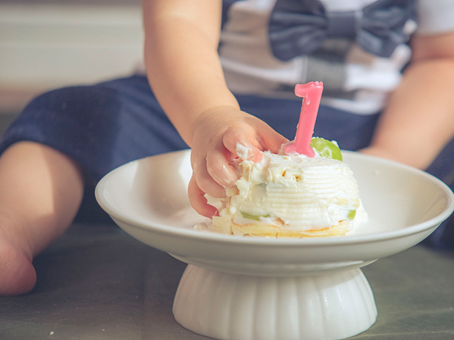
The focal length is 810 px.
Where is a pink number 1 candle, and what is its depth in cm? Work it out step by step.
Location: (306, 118)
Endpoints: (300, 153), (312, 81)
Size in pixels = √((312 - 300)² + (153 - 81)²) = 73 px
Actual size ≈ 4.4 cm
Depth = focal length · actual size / size in pixels = 810 · 4.4 / 73 = 48.8 cm
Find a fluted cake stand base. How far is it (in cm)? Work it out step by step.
Location: (274, 305)
Endpoints: (174, 304), (376, 308)
Size in pixels = √((376 - 174)² + (308 - 304)²) = 202 px
Actual size ≈ 12.2 cm
Depth = focal length · actual size / size in pixels = 810 · 12.2 / 202 = 48.9 cm
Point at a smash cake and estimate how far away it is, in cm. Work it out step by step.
Location: (293, 187)
Endpoints: (223, 232), (340, 154)
Size in pixels = √((340 - 223)² + (232 - 154)²) = 141 px
Actual size ≈ 8.3 cm
Depth = focal length · actual size / size in pixels = 810 · 8.3 / 141 = 47.7 cm
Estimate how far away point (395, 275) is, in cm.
62.0
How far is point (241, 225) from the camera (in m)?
0.482
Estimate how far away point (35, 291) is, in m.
0.553
